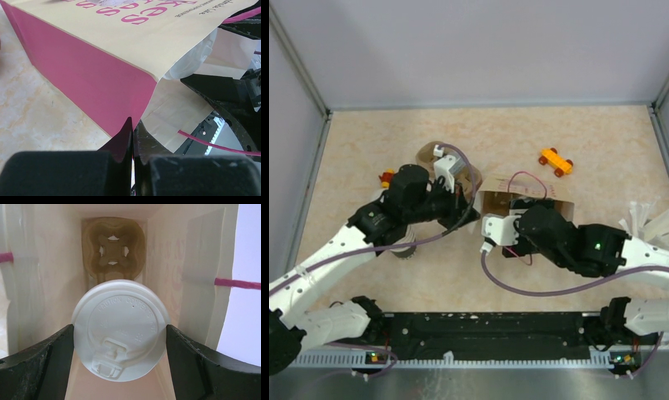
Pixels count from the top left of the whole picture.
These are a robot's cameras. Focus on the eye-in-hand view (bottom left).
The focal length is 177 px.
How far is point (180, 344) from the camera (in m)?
0.108
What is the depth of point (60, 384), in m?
0.106
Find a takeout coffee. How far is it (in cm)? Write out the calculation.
Pixel: (120, 314)
Endpoints: (120, 279), (120, 381)
Apparent span = 381 - 279 = 102 px
Actual span ≈ 8.3 cm
Distance from the camera = focal length × actual span / apparent span = 177 × 8.3 / 102 = 14.4 cm
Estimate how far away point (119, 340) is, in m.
0.143
